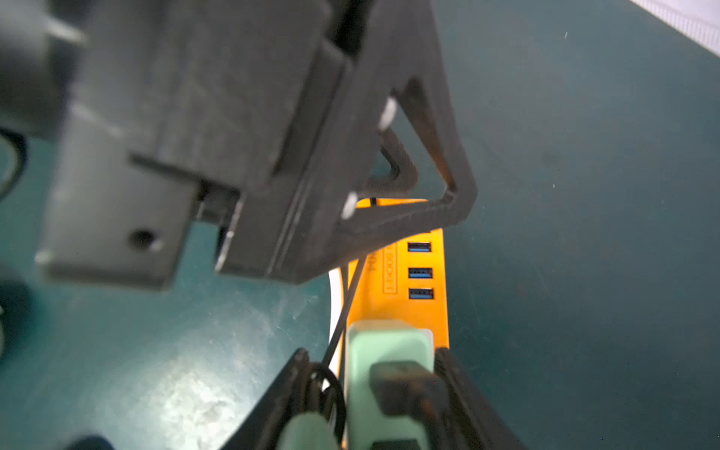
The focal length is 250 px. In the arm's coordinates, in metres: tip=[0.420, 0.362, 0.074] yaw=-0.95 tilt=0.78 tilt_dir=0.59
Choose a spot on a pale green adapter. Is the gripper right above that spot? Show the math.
Pale green adapter: at (389, 351)
Where the gripper would land: (369, 363)
Error right in the image ~ 0.005 m
Error up in the image ~ 0.007 m
Image right, in the arm's axes = (cos(yaw), sin(yaw)) = (cos(-0.95), sin(-0.95)) = (0.582, -0.813)
Image up, in the arm's axes = (-sin(yaw), cos(yaw)) = (0.813, 0.582)
Move = error right * image right + error up * image up = 0.005 * (0.582, -0.813) + 0.007 * (0.813, 0.582) = (0.009, 0.000) m
Goal = tip + move = (0.420, 0.362) + (0.009, 0.000) = (0.429, 0.362) m
Distance to move = sqrt(0.009**2 + 0.000**2) = 0.009 m
Lined up (within 0.02 m)? 0.009 < 0.02, so yes
